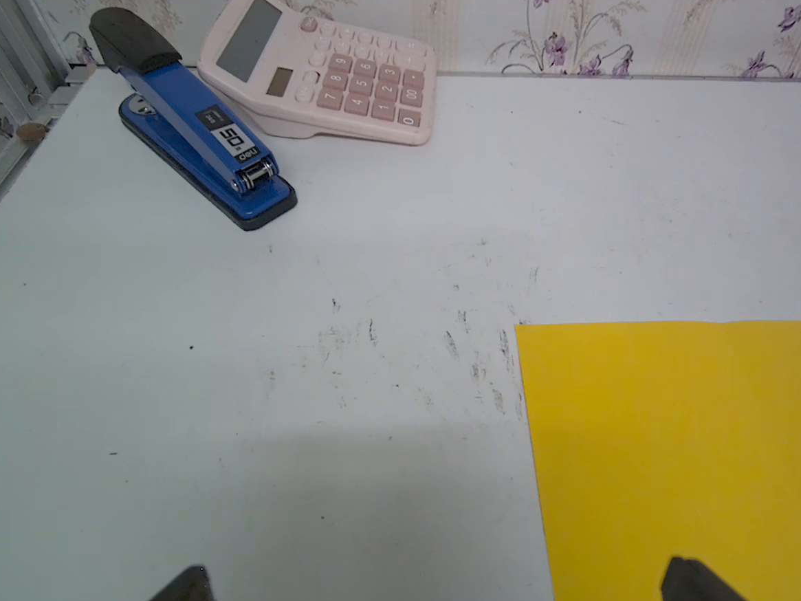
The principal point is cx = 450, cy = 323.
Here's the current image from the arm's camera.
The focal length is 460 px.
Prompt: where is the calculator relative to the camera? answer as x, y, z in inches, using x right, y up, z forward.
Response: (-3.5, 6.1, 12.1)

